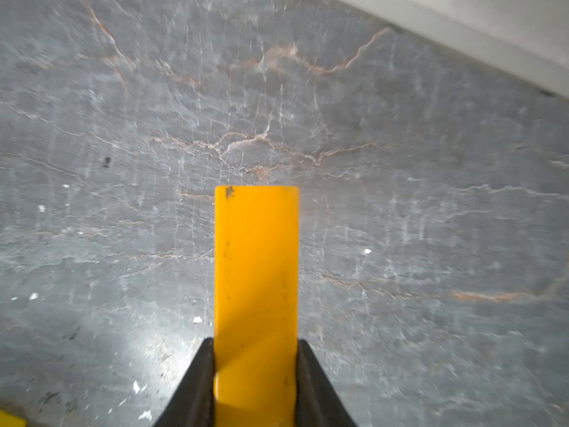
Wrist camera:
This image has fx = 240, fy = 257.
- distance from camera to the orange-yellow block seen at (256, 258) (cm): 8
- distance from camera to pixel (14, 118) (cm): 16
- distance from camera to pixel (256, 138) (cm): 19
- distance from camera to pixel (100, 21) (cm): 17
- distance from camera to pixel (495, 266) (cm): 22
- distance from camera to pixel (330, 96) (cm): 19
